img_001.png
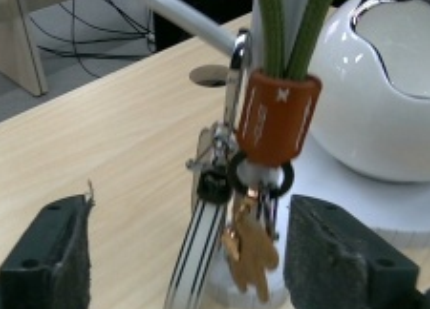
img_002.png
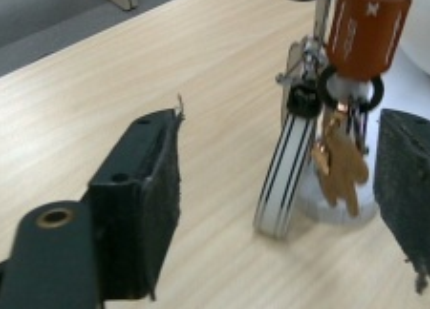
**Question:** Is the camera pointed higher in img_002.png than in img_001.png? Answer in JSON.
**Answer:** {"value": "no"}

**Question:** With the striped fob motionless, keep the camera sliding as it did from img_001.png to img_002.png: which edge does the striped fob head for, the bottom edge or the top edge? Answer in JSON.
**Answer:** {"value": "the top edge"}

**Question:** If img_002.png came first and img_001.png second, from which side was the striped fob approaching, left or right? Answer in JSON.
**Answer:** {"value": "right"}

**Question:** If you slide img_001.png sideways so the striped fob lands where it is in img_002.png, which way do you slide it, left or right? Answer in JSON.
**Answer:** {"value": "right"}

